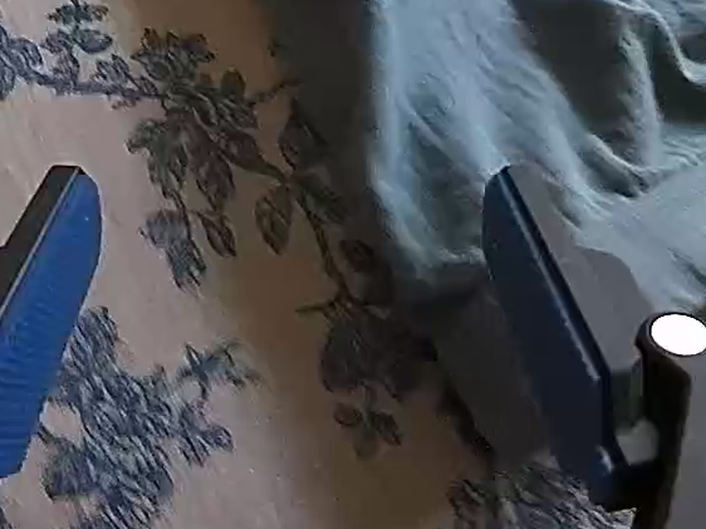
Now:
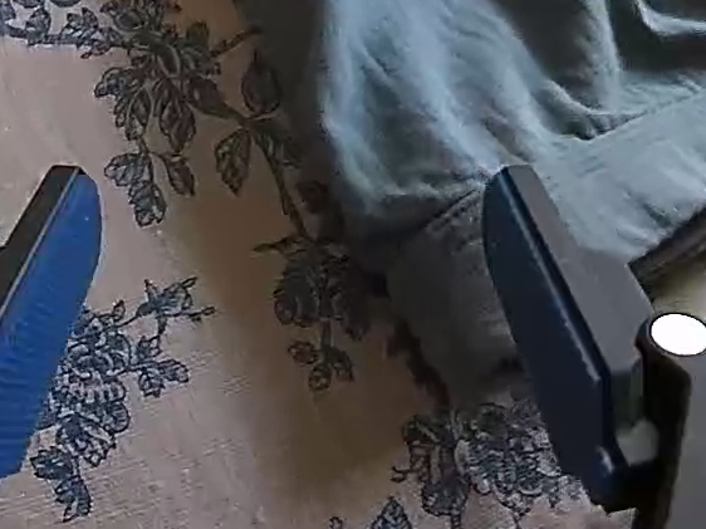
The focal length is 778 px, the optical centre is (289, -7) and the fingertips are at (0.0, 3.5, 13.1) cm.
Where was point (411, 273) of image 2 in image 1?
[464, 339]
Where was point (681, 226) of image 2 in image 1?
out of view
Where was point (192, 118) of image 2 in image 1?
[230, 174]
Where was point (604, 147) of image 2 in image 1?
[649, 206]
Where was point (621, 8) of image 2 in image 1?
[659, 58]
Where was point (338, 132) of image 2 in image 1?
[387, 193]
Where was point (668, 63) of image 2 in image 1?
out of view
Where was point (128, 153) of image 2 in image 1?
[165, 211]
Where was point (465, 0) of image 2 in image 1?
[506, 52]
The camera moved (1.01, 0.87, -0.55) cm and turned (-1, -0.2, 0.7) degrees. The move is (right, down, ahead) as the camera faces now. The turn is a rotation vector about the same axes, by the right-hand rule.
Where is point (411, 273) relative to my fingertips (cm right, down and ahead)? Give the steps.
In image 1: (464, 339)
Lens distortion: too large to triangulate
Depth by eye ≈ 13.8 cm
Right of the camera ≈ 2.3 cm
Down from the camera ≈ 5.2 cm
Offset = (right, down, depth) - fingertips = (2.3, 5.2, 13.8) - (0.0, 3.5, 13.1) = (2.3, 1.7, 0.7) cm
If I closed now, would that point be between the fingertips? no
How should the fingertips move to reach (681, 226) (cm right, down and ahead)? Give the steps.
In image 1: out of view, so can't triangulate
Depth by eye ≈ 14.6 cm
Right of the camera ≈ 8.4 cm
Down from the camera ≈ 5.0 cm
Offset = (right, down, depth) - fingertips = (8.4, 5.0, 14.6) - (0.0, 3.5, 13.1) = (8.4, 1.5, 1.5) cm
If I closed now, would that point be between the fingertips? no
